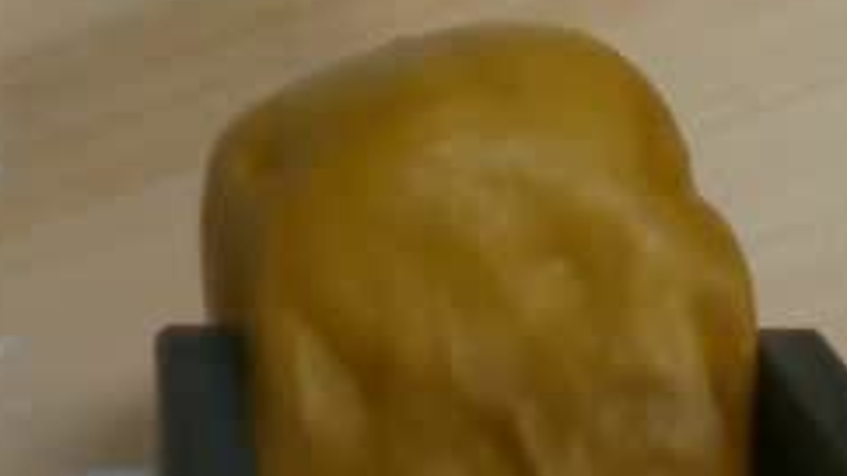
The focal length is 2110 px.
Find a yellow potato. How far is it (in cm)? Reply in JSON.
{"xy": [495, 376], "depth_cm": 16.4}
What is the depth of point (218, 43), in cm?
29.4
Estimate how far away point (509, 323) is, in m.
0.165
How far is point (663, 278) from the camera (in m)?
0.168
